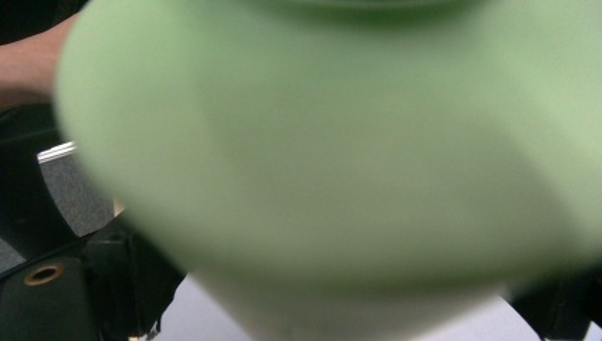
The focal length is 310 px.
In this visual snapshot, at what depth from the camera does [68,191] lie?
1.101 metres

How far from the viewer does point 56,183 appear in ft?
3.661

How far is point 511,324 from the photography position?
0.595 ft
